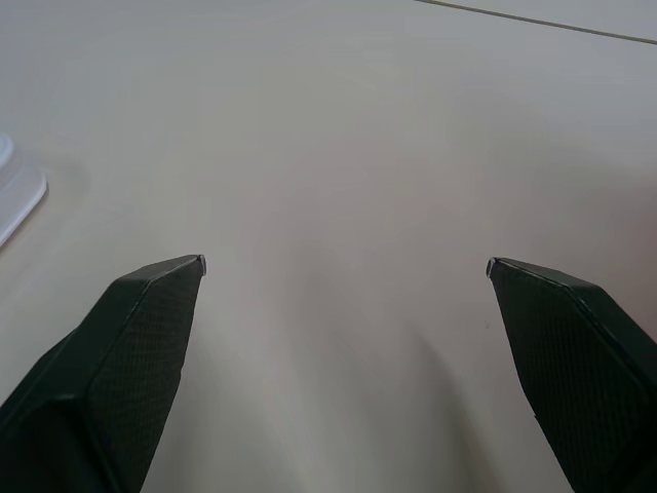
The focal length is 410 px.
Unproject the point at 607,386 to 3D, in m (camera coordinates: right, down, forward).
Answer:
(0.042, 0.021, 0.060)

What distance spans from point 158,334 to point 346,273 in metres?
0.078

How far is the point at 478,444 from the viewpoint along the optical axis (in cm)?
10.7

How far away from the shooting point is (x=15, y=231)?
15.8cm

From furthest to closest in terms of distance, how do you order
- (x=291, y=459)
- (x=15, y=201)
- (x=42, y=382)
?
(x=15, y=201), (x=291, y=459), (x=42, y=382)

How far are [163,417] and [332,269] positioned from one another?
7.8 centimetres

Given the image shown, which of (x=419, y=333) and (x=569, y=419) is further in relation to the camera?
(x=419, y=333)

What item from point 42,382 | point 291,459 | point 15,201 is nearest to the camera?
point 42,382

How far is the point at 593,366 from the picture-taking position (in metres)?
0.062

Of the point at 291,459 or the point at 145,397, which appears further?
the point at 291,459

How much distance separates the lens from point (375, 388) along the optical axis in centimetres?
11.8

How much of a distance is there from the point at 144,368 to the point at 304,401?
5.9 cm

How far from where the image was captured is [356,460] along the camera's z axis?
0.106 meters

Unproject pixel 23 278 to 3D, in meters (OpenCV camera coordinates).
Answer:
(-0.109, 0.012, 0.146)

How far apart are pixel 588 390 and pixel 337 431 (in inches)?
2.63

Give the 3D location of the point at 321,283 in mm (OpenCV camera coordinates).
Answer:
(0, 13, 138)

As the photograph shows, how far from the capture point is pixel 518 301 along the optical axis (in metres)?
0.086

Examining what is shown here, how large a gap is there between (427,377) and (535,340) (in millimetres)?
47

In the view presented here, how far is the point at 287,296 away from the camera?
0.134 meters

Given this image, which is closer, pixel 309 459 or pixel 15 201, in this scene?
pixel 309 459

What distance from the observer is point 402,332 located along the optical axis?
0.128m

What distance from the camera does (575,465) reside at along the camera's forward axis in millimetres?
66

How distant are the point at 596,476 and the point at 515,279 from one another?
38 mm
